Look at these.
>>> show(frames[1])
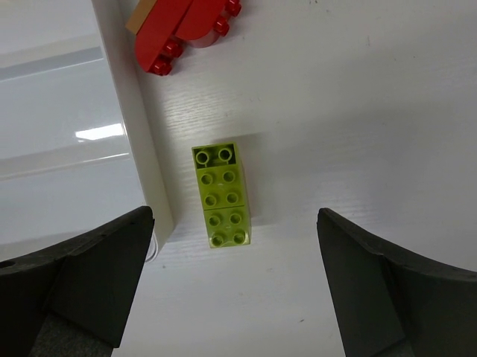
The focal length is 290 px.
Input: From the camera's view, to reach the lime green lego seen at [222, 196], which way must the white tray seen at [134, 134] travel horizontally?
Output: Right.
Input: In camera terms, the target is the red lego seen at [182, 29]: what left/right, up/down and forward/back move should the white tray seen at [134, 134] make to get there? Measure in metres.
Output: Right by 0.039m, then up by 0.067m, then back by 0.018m.
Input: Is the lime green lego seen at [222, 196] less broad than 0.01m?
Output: No.
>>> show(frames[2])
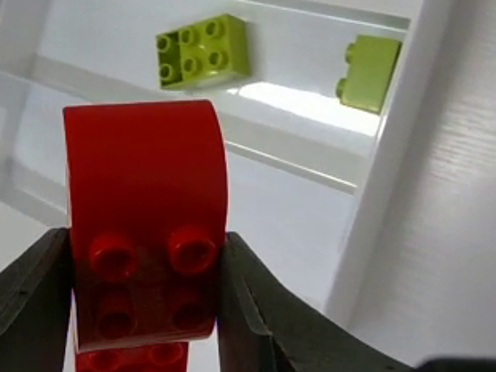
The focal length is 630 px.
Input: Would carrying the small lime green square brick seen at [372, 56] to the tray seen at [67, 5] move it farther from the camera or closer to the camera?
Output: Farther.
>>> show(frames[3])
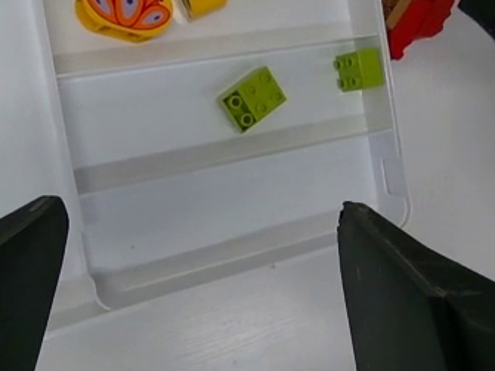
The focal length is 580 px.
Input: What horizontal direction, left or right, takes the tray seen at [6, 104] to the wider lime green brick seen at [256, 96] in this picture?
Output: Right.
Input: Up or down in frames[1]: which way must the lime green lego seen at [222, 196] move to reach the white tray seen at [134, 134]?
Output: Up.
